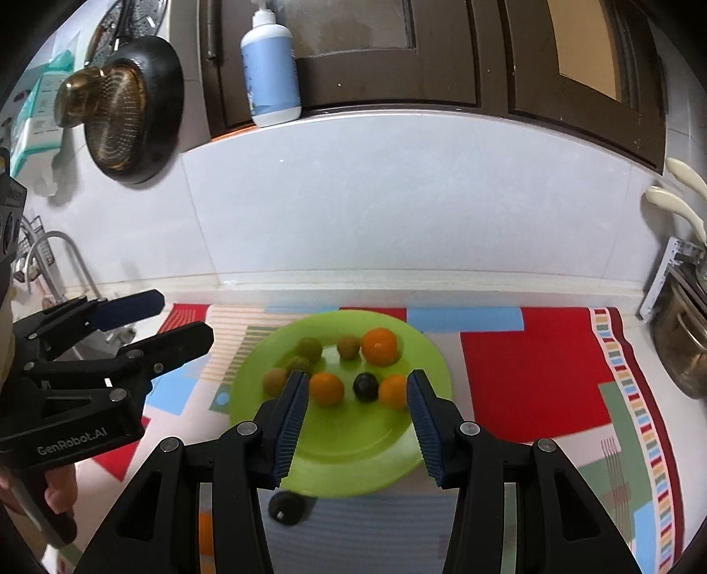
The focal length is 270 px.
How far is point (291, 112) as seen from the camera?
244mm

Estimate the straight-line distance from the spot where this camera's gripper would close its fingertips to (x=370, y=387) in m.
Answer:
0.12

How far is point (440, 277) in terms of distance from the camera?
330 mm

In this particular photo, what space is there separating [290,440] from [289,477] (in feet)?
0.47

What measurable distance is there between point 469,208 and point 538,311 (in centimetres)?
17.4

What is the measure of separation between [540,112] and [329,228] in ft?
1.07

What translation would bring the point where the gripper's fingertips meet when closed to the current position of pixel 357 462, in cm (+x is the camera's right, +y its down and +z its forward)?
(-0.1, 9.5, 6.8)

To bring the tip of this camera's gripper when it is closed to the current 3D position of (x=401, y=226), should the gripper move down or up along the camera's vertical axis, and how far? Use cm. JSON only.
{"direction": "up", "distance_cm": 12.4}

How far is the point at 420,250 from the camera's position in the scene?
31.4 cm

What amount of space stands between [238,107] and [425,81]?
246 mm

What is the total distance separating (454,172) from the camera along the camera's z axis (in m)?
0.25

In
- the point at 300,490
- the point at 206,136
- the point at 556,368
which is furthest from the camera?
the point at 206,136

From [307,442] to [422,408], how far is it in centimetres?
17.1

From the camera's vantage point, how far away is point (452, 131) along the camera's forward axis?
22.2 centimetres

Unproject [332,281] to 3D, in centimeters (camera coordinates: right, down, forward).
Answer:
(-3.3, -2.8, 35.1)

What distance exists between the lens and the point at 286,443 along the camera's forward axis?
0.08 m

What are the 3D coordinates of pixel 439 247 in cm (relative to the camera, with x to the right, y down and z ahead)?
(9.6, -6.7, 30.7)

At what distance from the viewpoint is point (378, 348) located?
26.8 centimetres

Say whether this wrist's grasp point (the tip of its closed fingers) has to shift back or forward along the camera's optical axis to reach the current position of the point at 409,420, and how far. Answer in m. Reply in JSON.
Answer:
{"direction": "forward", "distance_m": 0.097}

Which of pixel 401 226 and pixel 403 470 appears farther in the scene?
pixel 401 226

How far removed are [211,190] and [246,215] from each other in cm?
6.0

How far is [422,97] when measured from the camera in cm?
25.3

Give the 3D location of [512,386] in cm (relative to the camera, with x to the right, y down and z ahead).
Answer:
(16.6, 8.8, 24.8)

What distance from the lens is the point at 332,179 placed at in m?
0.27

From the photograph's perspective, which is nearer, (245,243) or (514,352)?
(514,352)

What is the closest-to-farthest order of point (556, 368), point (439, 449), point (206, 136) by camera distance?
point (439, 449), point (556, 368), point (206, 136)

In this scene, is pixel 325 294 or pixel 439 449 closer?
pixel 439 449
